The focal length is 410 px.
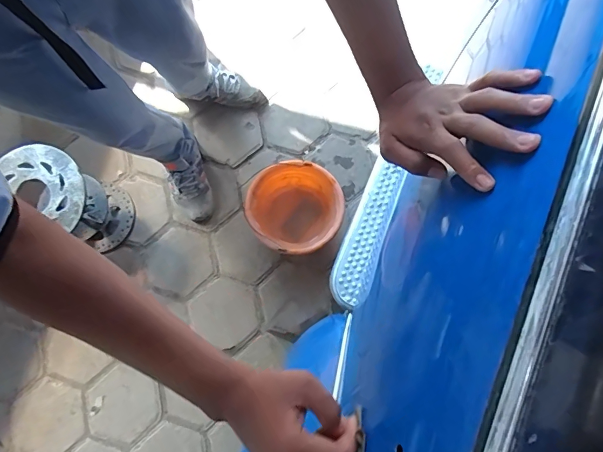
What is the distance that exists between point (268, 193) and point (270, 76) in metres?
0.50

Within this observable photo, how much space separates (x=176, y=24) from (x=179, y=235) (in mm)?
630

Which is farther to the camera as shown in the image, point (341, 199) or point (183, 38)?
point (341, 199)

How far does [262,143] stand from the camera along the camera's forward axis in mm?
1226

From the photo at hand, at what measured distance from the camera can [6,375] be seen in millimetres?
1089

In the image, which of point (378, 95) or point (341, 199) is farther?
point (341, 199)

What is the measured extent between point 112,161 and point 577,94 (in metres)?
1.22

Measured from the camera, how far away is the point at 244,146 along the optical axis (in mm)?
1221

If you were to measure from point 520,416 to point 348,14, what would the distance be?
1.135 ft

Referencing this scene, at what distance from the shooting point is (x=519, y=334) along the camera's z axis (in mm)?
227

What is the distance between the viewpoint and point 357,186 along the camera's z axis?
1185 mm

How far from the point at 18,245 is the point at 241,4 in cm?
124.6

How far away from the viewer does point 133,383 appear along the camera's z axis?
3.588ft

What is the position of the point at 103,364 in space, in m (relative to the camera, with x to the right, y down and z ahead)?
(-0.535, 0.375, 1.101)

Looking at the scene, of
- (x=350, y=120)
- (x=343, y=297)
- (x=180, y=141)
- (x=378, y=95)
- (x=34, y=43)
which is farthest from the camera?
(x=350, y=120)

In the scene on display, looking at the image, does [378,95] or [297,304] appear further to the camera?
[297,304]

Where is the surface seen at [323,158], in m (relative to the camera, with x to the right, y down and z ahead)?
(0.064, -0.200, 1.205)

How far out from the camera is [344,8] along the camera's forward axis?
37.7cm

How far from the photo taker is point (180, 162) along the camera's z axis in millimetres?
1078

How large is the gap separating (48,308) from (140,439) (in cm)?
89.7

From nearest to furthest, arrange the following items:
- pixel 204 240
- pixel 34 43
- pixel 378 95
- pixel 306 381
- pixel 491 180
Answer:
pixel 491 180 < pixel 306 381 < pixel 378 95 < pixel 34 43 < pixel 204 240

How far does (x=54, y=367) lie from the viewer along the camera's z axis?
1.09m

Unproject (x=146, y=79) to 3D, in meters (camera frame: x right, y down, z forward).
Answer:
(-0.480, -0.454, 1.265)
